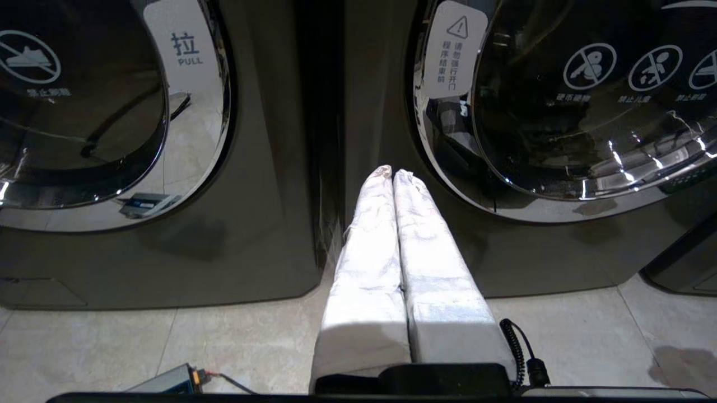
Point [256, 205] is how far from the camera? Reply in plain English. Judging by eye, point [256, 205] is 21.5 in from the camera.
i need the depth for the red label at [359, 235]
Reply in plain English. The camera can't see the red label from here.
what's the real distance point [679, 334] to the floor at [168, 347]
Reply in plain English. The estimated distance from the floor at [168, 347] to point [679, 334] is 41.7 in.
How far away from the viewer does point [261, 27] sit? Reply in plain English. The camera is separated from point [261, 27] by 14.1 in.
